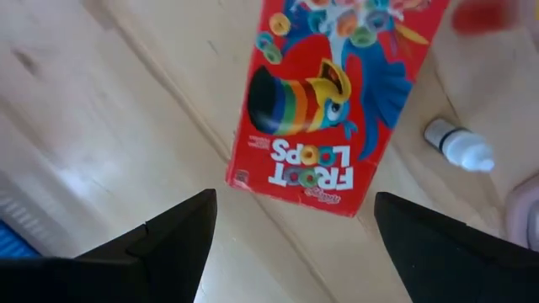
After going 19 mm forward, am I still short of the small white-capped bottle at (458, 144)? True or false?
True.

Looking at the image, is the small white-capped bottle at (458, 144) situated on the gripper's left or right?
Right, no doubt.

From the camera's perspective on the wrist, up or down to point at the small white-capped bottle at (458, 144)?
Shift up, then it points at the small white-capped bottle at (458, 144).

